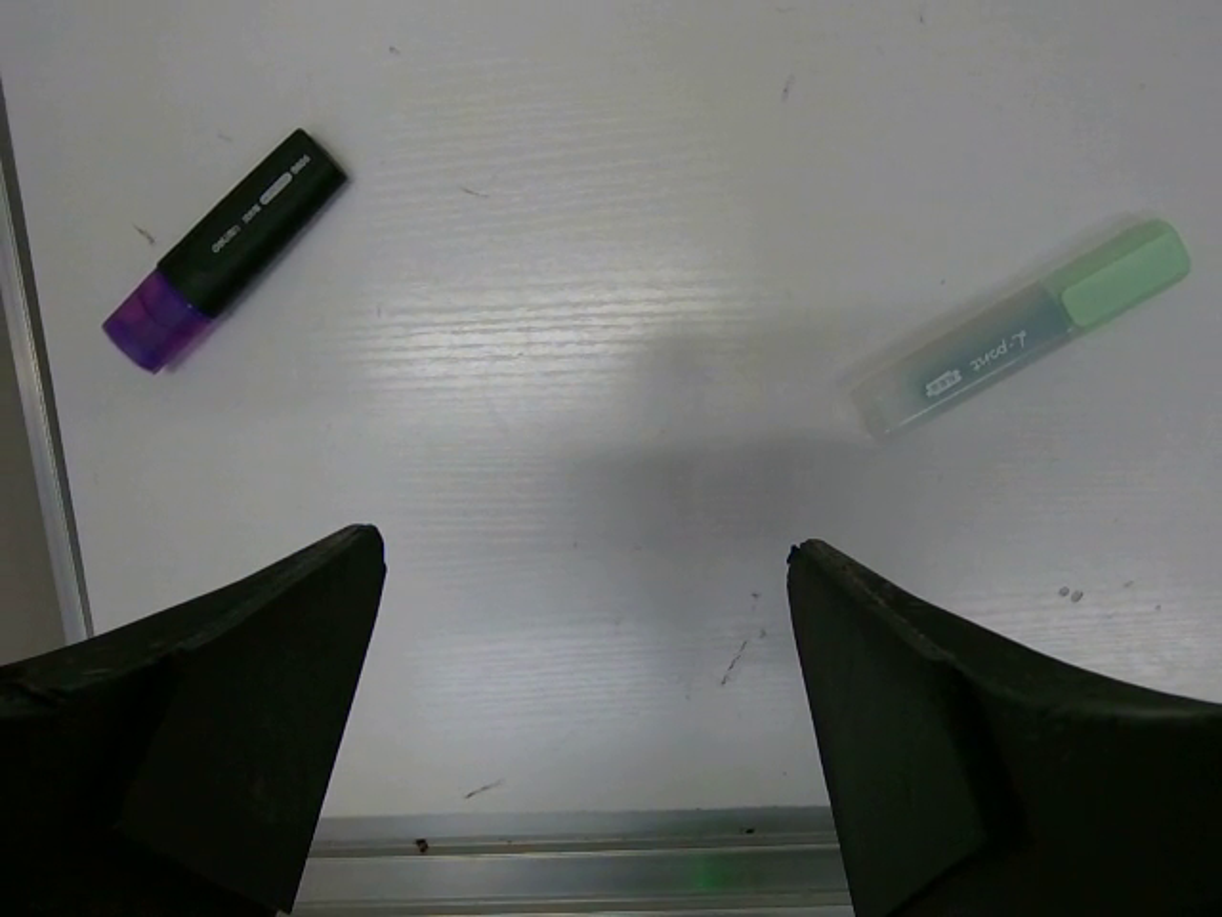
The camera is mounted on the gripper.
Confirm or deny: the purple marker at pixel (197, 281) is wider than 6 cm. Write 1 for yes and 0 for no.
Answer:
0
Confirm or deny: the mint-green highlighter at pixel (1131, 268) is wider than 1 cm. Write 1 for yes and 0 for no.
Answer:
1
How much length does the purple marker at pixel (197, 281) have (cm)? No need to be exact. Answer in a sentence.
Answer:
It measures roughly 10 cm.
